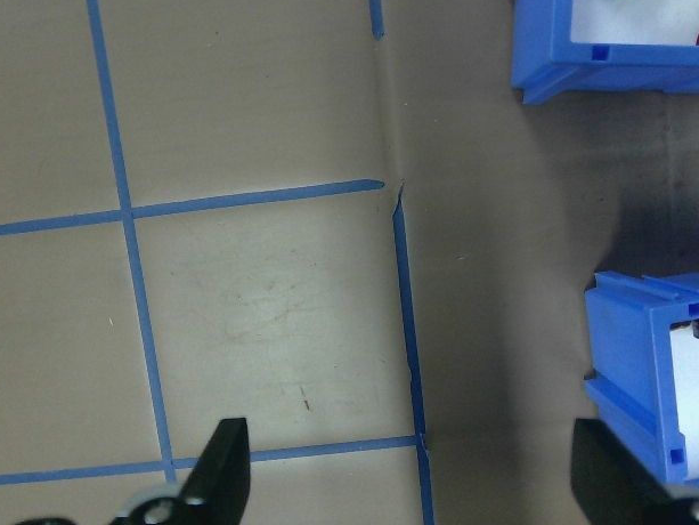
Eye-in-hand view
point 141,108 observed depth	46.1 cm
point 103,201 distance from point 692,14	52.4 cm
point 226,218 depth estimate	47.0 cm
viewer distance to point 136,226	47.5 cm
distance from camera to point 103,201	47.3 cm
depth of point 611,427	44.9 cm
